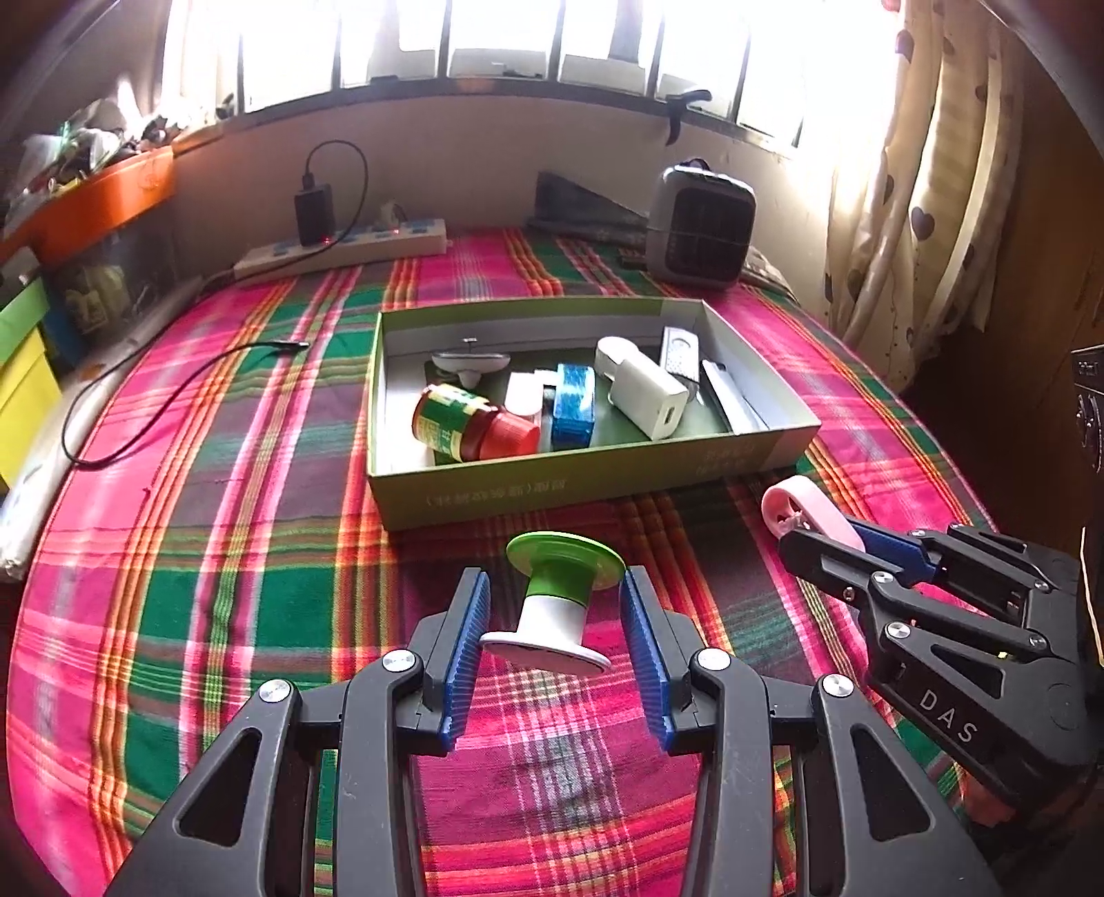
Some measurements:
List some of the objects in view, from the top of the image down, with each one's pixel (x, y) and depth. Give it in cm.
1. black plug adapter: [314, 214]; 35.4 cm
2. white power strip: [426, 237]; 39.8 cm
3. white power adapter: [651, 397]; 21.8 cm
4. blue plastic object: [573, 411]; 21.8 cm
5. green cardboard box: [411, 486]; 15.8 cm
6. blue plastic object: [906, 553]; 11.6 cm
7. green and white spool: [564, 570]; 10.8 cm
8. blue plastic object: [460, 676]; 8.0 cm
9. blue plastic object: [652, 678]; 8.0 cm

